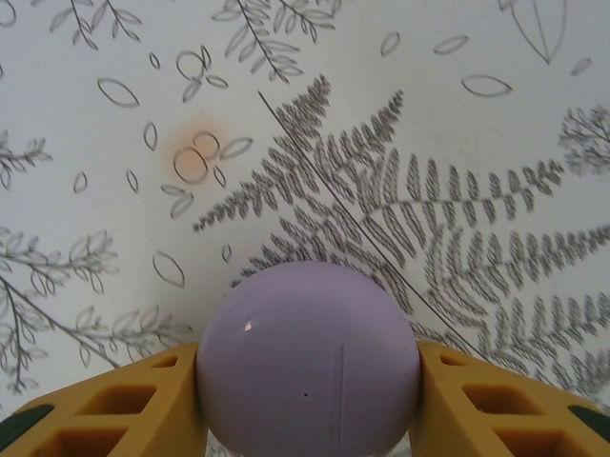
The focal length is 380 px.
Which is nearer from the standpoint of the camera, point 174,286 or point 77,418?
point 77,418

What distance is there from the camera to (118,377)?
0.242 ft

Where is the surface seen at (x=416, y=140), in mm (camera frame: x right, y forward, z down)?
(28, 95, -22)

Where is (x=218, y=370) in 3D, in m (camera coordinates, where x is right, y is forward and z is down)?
(-0.018, 0.075, 0.029)

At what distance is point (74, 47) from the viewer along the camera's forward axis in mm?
90

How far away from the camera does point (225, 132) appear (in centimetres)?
9.3

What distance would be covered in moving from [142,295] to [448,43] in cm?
10.0

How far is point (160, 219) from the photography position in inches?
3.72

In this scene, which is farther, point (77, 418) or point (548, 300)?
point (548, 300)

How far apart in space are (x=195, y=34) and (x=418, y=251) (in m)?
0.078

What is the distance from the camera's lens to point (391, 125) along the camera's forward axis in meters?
0.094

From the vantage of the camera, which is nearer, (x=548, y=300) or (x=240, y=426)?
(x=240, y=426)

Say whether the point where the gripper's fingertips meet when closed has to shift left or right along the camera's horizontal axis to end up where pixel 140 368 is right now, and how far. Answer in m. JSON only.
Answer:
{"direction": "left", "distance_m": 0.035}

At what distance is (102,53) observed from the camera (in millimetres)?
91

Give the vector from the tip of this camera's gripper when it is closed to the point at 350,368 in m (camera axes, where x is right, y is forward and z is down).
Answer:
(0.008, -0.020, -0.007)

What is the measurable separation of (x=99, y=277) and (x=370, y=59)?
0.287 feet

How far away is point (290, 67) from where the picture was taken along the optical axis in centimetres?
9.2

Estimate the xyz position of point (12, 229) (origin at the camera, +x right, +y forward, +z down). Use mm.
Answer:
(-74, 94, 1)

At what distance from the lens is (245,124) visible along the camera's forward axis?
93 millimetres

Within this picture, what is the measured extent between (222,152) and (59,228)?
0.149ft

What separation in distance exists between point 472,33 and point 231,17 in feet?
0.197

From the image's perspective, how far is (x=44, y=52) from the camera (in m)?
0.090

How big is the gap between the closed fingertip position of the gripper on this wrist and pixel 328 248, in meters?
0.029
